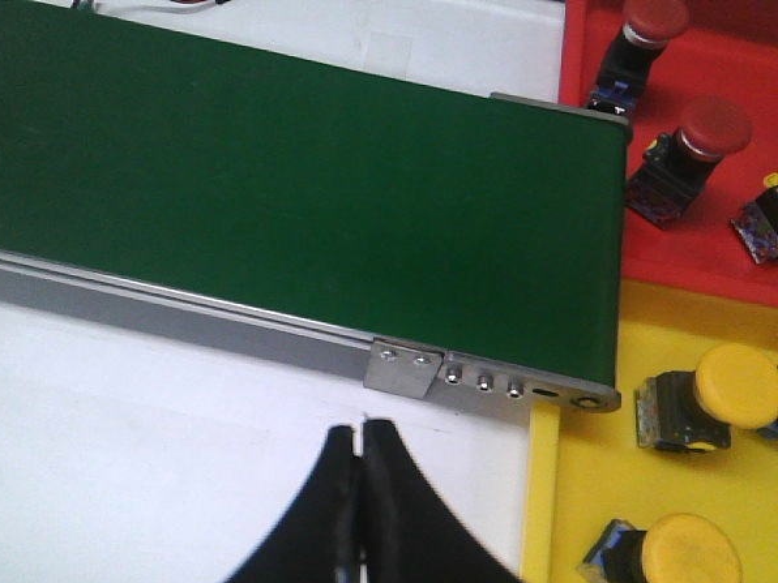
**Question:** Quick one: is the yellow tray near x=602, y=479 leftward of the tool tip? Write 1 for yes and 0 for no.
**Answer:** 0

**Question:** What planar move lines the claw up with the red button near x=657, y=20, no forward motion? Answer in cm.
**Answer:** 16.8 cm right, 9.0 cm up

**Question:** Before grasping the yellow button near x=689, y=560, what lateral and vertical alignment move is needed? Answer in cm.
**Answer:** 12.5 cm right, 11.1 cm down

**Question:** Forward distance along the gripper's axis, fingertips to the yellow button near x=689, y=560? Answer in cm.
**Answer:** about 10.1 cm

**Question:** Determine if the end effector, advanced 8.9 cm along its pointing direction, would still be short of the yellow tray. Write 1 for yes and 0 for no.
**Answer:** 1

**Question:** Is the red button near x=657, y=20 beyond where the jaws end up after a 19 cm advance along their pointing direction? Write 1 for yes and 0 for no.
**Answer:** 1

